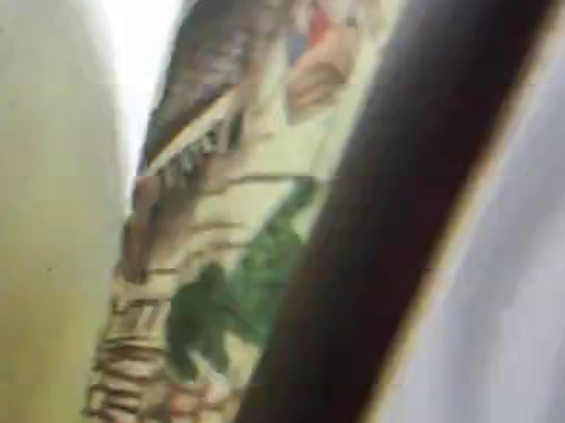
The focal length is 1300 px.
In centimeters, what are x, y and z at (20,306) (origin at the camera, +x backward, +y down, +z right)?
(-26.2, 1.9, -5.3)

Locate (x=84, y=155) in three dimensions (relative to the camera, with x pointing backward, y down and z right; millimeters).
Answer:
(-278, -12, -43)

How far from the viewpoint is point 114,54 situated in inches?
11.05

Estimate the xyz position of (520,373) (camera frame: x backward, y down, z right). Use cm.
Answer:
(-151.8, 18.7, 27.4)

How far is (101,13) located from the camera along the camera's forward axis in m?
0.267

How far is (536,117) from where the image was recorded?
4.403 ft

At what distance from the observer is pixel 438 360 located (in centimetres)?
152.8

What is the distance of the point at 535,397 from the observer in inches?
60.36

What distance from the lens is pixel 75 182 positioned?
0.278m

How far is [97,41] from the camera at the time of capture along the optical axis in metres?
0.267

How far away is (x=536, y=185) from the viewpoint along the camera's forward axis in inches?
54.56

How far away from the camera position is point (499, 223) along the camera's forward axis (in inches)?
55.77
